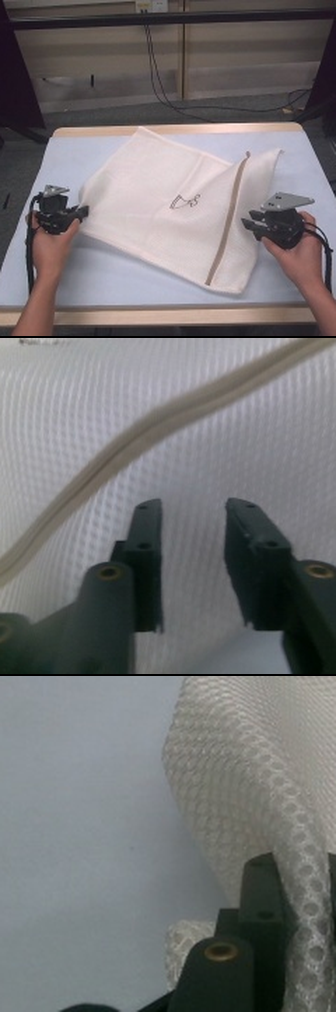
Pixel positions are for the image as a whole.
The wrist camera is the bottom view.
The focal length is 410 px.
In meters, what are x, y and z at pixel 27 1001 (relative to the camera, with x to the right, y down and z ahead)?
(-0.041, 0.048, 0.133)

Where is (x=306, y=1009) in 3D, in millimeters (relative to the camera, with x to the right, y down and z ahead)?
(27, 32, 74)

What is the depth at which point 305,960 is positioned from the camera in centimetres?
7.7

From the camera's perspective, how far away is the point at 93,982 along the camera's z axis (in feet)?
0.44

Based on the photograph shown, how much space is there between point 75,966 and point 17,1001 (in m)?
0.02

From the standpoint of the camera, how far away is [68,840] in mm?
160

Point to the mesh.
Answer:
(308, 918)

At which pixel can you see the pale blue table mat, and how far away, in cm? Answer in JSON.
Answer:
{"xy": [2, 825], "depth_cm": 16.5}

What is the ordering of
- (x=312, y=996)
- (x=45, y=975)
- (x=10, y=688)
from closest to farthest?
1. (x=312, y=996)
2. (x=45, y=975)
3. (x=10, y=688)

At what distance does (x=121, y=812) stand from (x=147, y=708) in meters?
0.06

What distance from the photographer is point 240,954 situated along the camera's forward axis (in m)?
0.07

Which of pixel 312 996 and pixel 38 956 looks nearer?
pixel 312 996

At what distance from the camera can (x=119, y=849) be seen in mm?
157

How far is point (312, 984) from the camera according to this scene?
0.245 ft

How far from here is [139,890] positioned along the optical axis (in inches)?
5.85

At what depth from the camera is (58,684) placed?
7.90 inches

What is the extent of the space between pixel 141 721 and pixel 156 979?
112 millimetres

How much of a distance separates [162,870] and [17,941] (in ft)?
0.17
